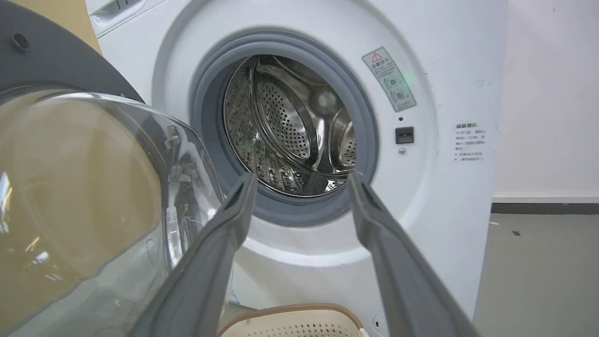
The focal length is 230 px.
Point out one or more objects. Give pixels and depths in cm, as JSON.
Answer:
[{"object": "white wall", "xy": [547, 94], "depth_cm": 57.2}, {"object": "steel drum", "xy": [290, 126], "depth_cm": 77.6}]

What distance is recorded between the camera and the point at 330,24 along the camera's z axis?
27.1cm

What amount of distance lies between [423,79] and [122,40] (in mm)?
477

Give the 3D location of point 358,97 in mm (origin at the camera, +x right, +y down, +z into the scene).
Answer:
(77, -90, 295)

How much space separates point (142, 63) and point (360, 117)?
14.89 inches

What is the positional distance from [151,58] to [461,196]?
1.672 feet

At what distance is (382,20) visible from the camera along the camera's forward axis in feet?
0.804

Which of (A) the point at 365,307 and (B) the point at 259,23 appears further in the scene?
(A) the point at 365,307

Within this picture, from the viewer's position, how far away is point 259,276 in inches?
20.90

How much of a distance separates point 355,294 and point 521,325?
1.272 ft

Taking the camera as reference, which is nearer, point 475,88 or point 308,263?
point 475,88

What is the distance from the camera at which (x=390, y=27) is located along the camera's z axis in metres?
0.244

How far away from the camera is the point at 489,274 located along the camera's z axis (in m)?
0.584

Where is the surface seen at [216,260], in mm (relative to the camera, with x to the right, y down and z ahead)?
(-25, 28, 68)

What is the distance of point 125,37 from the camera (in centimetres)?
37.7

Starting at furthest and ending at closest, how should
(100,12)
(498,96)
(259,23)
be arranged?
(100,12), (259,23), (498,96)

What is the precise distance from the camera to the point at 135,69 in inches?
15.56

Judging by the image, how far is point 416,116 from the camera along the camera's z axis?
0.918 feet
